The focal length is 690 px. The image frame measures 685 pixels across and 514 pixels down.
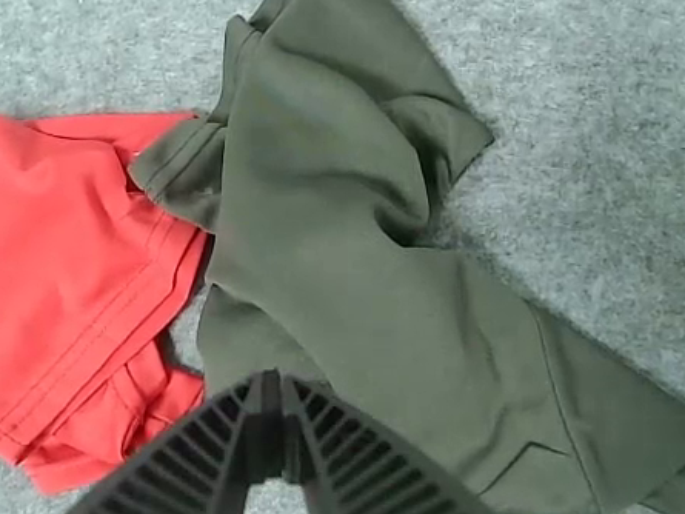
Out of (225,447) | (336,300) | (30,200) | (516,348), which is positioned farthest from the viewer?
(30,200)

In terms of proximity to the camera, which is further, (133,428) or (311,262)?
(133,428)

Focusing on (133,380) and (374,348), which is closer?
(374,348)

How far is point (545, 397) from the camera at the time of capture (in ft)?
0.935

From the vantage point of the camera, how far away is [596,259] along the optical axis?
0.301 meters

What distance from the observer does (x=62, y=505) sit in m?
0.328

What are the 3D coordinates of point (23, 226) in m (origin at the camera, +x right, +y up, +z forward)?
(-0.150, 0.014, 0.323)

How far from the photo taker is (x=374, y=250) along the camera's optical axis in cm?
25.6

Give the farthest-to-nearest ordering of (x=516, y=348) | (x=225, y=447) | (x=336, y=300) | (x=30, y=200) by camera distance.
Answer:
1. (x=30, y=200)
2. (x=516, y=348)
3. (x=336, y=300)
4. (x=225, y=447)

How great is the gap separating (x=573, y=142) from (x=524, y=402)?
0.116 m

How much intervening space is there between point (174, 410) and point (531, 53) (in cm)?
23.0

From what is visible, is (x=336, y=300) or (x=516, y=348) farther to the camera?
(x=516, y=348)

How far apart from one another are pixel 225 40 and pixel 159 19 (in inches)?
2.22

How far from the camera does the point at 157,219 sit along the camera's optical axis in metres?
0.316

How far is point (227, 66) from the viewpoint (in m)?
0.332

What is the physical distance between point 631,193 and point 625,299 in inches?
1.81

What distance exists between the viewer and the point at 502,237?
0.309 metres

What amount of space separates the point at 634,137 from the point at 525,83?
5.3 cm

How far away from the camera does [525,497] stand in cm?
28.7

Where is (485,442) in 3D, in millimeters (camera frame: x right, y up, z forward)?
(59, -77, 288)

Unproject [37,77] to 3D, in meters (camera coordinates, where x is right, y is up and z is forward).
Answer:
(-0.163, 0.096, 0.370)

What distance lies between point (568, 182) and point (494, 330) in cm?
7.7

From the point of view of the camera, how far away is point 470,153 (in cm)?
30.6
